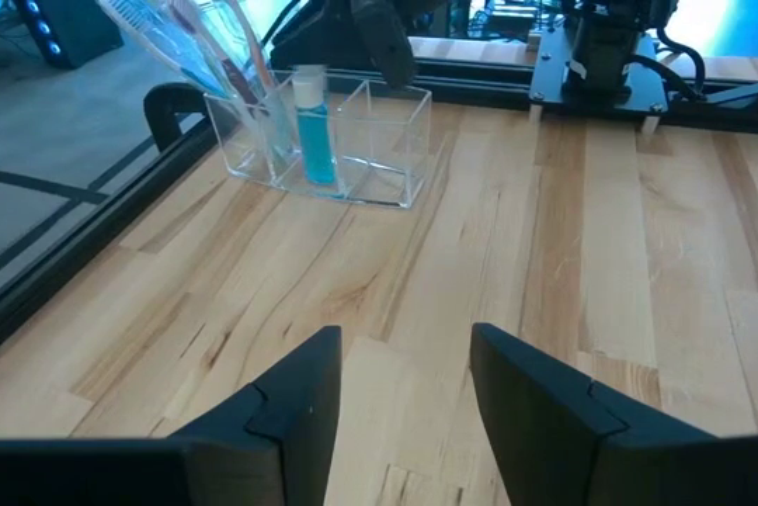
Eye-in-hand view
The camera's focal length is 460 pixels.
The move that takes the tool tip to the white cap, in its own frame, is 0.058 m to the left, 0.065 m up and 0.277 m forward.
